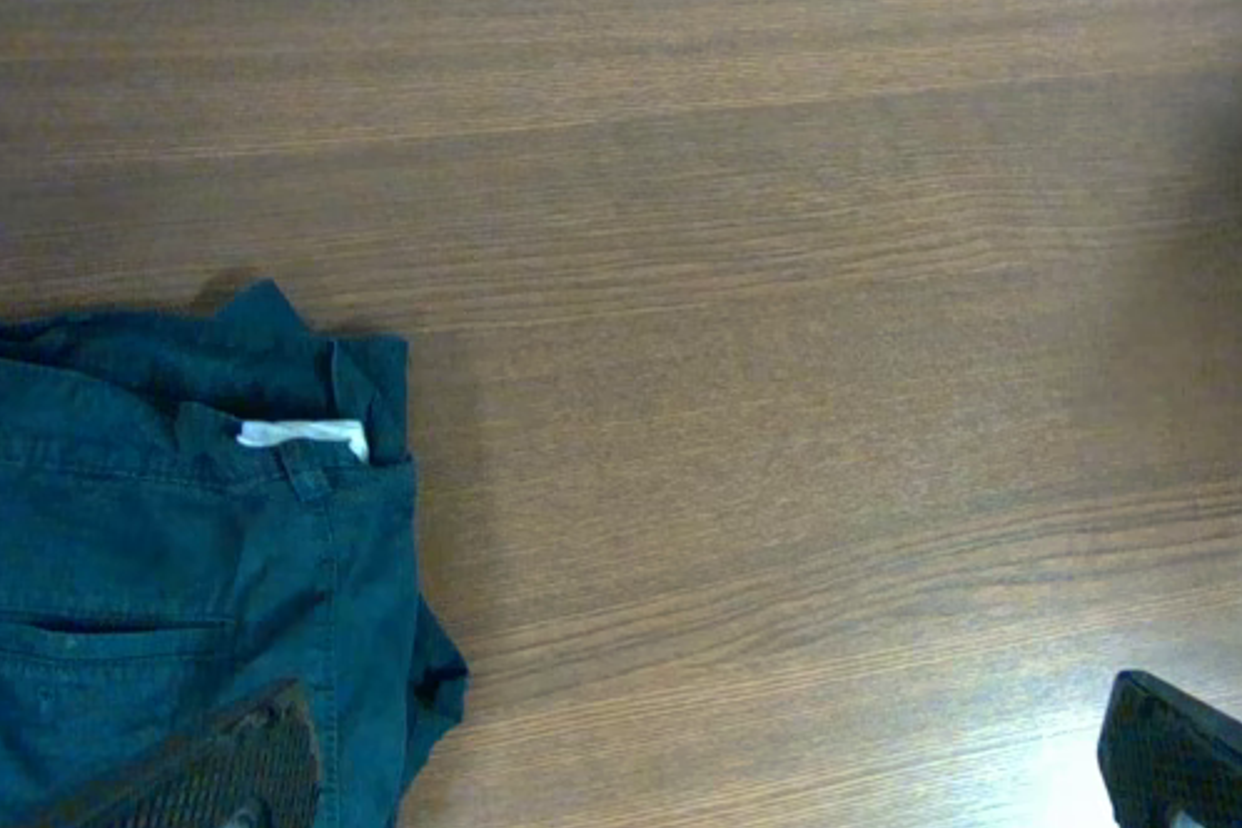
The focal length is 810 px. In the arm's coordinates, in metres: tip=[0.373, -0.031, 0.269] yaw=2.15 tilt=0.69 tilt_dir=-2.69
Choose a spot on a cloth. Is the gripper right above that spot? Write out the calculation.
Cloth: at (160, 567)
Going straight down, the gripper lands at: (643, 643)
Offset right in the image ≈ -0.192 m
Offset up in the image ≈ 0.028 m
Image right, in the arm's axes = (cos(yaw), sin(yaw)) = (cos(2.15), sin(2.15)) = (-0.547, 0.837)
Image up, in the arm's axes = (-sin(yaw), cos(yaw)) = (-0.837, -0.547)
Move = offset right × image right + offset up × image up = -0.192 × (-0.547, 0.837) + 0.028 × (-0.837, -0.547) = (0.082, -0.176) m
Goal = tip + move = (0.373, -0.031) + (0.082, -0.176) = (0.455, -0.207) m
Length of the move = √(0.082² + (-0.176)²) = 0.194 m
Lined up (within 0.02 m)? 0.194 ≥ 0.02, so no
